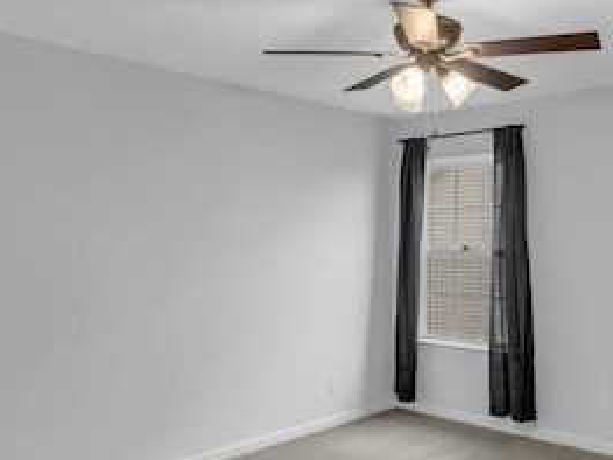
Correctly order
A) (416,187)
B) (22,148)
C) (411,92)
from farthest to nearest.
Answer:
(416,187) → (22,148) → (411,92)

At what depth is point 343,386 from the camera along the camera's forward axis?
5442 millimetres

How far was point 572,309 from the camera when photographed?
186 inches

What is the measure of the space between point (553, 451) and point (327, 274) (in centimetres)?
197

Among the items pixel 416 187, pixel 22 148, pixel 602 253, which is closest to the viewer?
pixel 22 148

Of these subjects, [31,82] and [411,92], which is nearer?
[411,92]

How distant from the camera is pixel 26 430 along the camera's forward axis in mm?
3729

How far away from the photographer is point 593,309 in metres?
4.62

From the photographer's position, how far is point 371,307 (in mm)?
5665

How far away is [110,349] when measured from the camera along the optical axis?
13.4 ft

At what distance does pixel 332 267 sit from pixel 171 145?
161 cm

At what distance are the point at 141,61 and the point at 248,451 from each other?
2514mm

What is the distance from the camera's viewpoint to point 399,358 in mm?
5671

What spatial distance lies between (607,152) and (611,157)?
0.04 meters

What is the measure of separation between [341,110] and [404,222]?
1004 millimetres

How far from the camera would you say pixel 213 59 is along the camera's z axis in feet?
13.4

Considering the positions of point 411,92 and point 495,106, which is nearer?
point 411,92

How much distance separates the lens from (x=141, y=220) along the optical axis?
422 cm

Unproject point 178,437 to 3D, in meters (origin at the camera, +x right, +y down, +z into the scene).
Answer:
(-0.76, 1.24, 4.38)

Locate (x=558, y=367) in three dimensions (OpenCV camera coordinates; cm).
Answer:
(171, 93, 479)

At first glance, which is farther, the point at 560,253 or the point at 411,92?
the point at 560,253

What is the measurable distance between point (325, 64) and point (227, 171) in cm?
99

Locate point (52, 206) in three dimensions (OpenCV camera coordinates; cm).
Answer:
(-130, -12, 383)
